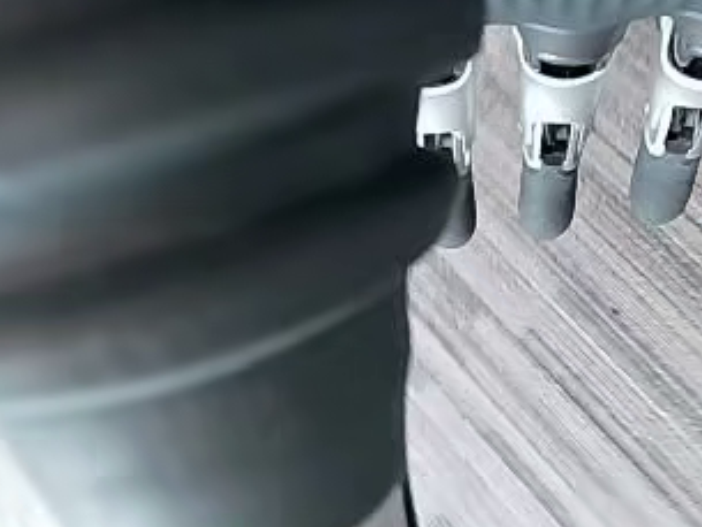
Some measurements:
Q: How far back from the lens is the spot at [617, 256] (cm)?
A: 58.3 cm
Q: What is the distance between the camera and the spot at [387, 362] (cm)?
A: 7.2 cm
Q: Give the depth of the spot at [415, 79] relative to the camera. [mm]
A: 64 mm
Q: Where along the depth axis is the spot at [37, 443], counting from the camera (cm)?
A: 6.4 cm
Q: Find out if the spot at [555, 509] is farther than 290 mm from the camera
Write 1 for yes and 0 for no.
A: 1
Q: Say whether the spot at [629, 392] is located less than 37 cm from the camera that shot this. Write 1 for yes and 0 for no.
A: 0
